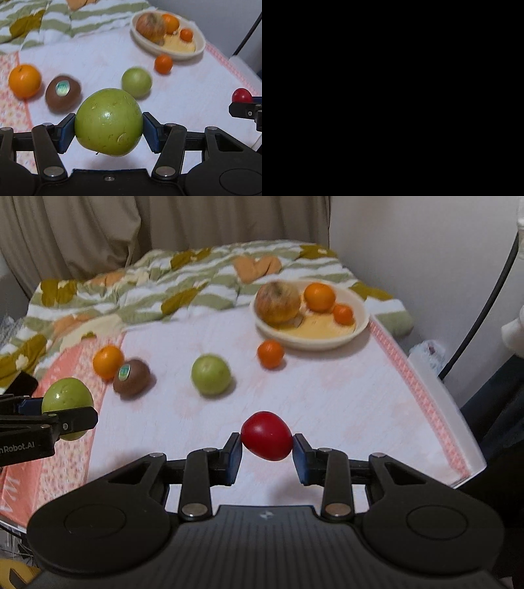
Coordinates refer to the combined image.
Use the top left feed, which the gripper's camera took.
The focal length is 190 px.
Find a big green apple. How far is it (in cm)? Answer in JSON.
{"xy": [109, 121], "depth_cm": 12.1}
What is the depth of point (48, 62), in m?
0.364
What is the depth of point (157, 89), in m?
0.349
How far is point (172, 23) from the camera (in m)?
0.462
